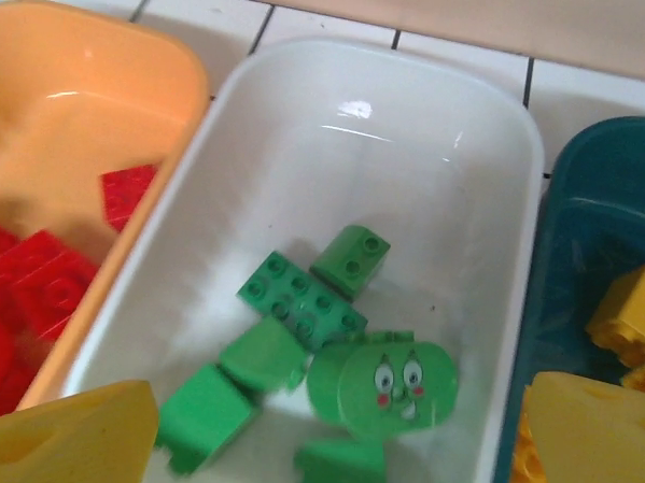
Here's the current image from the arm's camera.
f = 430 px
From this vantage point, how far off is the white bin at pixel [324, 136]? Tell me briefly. Somewhere near 27.6 cm.
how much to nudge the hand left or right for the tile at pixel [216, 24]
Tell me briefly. About 9.0 cm left.
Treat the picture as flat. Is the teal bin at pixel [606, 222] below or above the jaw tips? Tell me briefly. In the picture, the teal bin at pixel [606, 222] is above the jaw tips.
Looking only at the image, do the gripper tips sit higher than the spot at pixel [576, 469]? Yes.
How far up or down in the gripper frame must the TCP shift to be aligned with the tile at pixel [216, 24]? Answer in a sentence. The up/down move of the end effector in its own frame that lines it up with the tile at pixel [216, 24] is 7.8 cm up.
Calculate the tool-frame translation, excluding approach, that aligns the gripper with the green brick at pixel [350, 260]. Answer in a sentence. It's 0.8 cm right and 3.2 cm down in the gripper's frame.
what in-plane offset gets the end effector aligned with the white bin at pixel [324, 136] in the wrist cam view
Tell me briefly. Just 0.6 cm left and 1.2 cm up.
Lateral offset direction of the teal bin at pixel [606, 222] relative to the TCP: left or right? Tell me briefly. Right, I think.
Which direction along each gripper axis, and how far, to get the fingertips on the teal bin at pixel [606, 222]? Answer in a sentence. The fingertips will meet the teal bin at pixel [606, 222] after a gripper-frame move of 16.5 cm right, 3.0 cm down and 16.7 cm forward.
